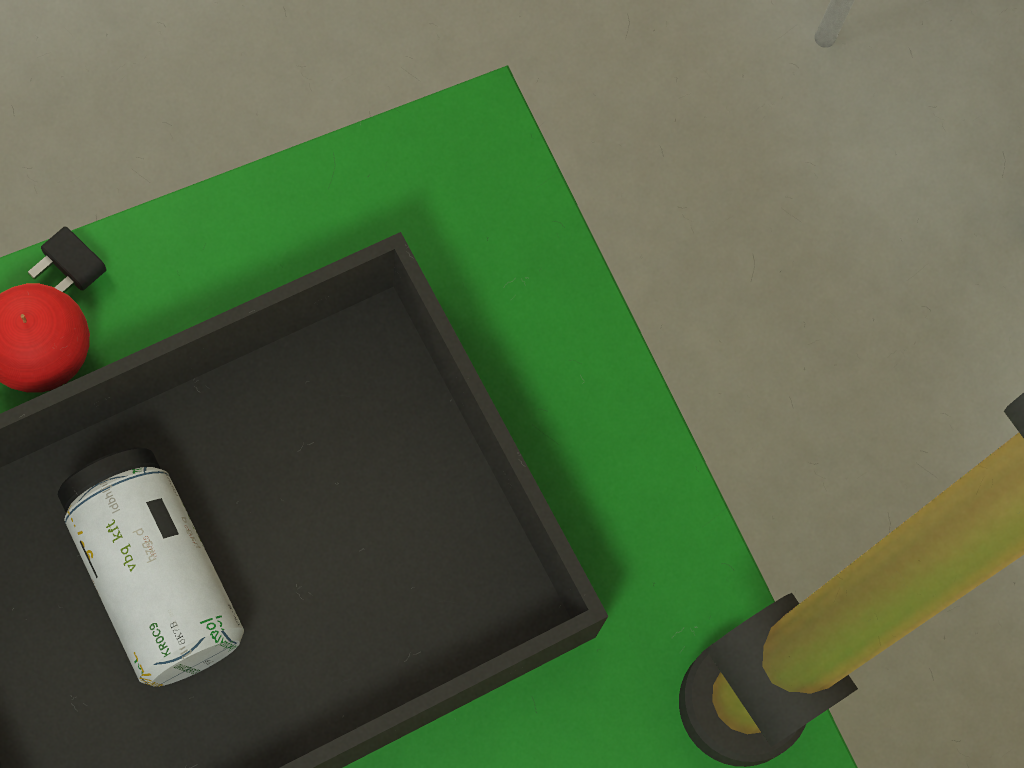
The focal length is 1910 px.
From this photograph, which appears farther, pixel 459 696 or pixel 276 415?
pixel 276 415

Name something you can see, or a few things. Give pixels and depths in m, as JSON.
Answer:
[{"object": "jar", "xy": [149, 567], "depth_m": 1.228}]

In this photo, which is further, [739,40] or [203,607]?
[739,40]

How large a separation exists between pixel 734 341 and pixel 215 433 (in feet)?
3.830

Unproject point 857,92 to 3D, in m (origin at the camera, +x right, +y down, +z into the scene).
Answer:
(0.454, -0.383, 2.514)

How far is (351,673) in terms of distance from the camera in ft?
4.234

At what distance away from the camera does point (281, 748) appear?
127.2cm

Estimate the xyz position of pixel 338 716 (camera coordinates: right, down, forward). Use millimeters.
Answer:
(-116, 223, 1281)

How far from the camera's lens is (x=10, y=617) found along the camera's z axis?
1.286m

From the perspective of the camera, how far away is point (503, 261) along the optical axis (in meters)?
1.394

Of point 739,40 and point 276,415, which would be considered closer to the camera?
point 276,415

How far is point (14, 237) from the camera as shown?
2370 mm

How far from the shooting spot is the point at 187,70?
245.7cm

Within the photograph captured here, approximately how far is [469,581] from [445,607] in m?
0.025

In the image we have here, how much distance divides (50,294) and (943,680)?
1.347 metres

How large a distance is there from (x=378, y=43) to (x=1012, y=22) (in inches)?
33.43

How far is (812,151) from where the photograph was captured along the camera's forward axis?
2.483 metres

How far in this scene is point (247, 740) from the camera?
4.173 feet
